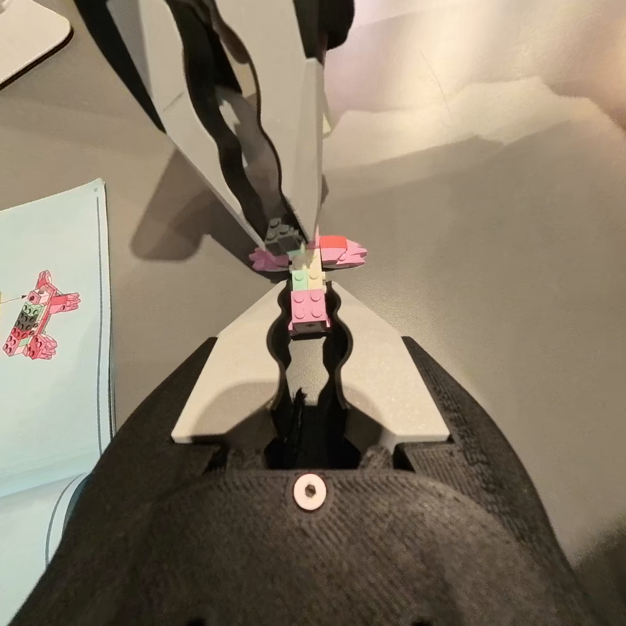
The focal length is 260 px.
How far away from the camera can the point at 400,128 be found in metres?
0.19

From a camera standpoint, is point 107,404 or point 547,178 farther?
point 547,178

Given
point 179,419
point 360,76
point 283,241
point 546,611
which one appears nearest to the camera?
point 546,611

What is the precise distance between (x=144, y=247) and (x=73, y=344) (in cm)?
7.2

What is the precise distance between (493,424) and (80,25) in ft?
1.53

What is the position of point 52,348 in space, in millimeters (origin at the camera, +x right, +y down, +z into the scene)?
(-155, 21, 156)

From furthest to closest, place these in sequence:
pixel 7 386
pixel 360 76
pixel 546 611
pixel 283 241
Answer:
1. pixel 360 76
2. pixel 7 386
3. pixel 283 241
4. pixel 546 611

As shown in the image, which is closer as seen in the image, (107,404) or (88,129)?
(107,404)

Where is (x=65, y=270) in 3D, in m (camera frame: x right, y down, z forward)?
(-0.164, -0.028, 0.174)

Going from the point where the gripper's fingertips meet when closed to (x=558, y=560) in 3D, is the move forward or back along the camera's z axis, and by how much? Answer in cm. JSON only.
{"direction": "back", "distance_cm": 10.7}

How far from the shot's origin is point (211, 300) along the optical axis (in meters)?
0.16

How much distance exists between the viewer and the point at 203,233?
6.96 inches

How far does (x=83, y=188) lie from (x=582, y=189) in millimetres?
343

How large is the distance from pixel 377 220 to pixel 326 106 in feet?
0.35

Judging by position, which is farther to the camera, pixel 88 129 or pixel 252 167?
pixel 88 129

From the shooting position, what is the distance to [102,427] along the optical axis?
0.458 ft

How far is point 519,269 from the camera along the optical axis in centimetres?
15.4

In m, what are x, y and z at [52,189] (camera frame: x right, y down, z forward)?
(-0.196, -0.093, 0.198)

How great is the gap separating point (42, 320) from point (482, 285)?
268 millimetres

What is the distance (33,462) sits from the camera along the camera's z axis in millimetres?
136

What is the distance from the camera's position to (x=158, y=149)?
0.667 ft

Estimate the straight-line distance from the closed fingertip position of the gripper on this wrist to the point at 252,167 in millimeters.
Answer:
109

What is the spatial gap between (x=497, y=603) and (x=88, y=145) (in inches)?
12.61

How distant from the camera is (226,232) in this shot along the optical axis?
0.18 m

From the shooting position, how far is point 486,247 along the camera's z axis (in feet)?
0.52

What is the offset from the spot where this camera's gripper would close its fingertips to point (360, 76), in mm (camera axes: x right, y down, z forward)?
(38, -178, 62)

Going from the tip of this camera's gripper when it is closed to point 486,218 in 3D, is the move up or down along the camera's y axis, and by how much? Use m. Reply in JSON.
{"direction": "up", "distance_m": 0.044}
